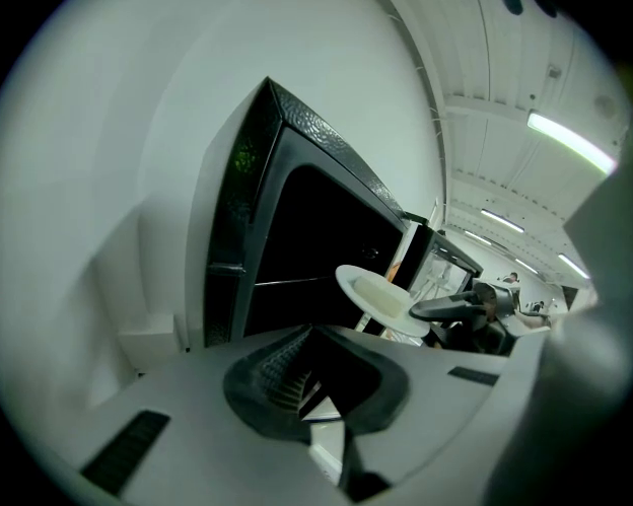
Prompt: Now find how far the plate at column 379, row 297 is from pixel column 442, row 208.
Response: 487.9 cm

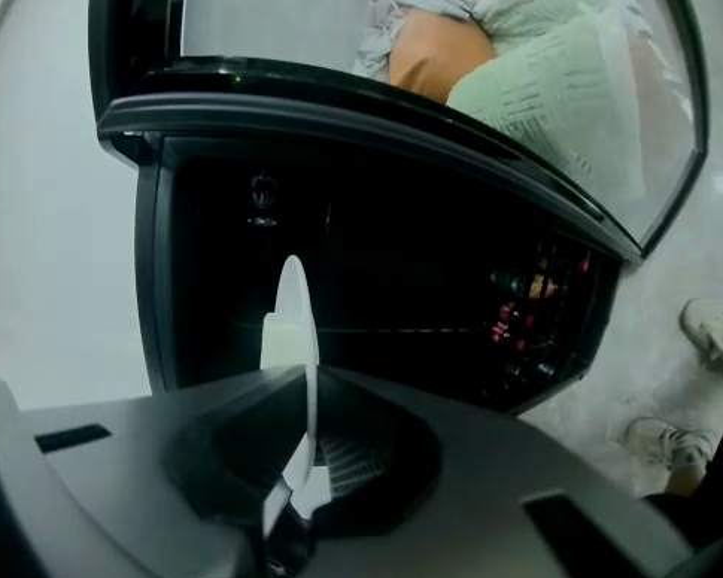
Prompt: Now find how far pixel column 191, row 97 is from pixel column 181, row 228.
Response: 11.1 cm

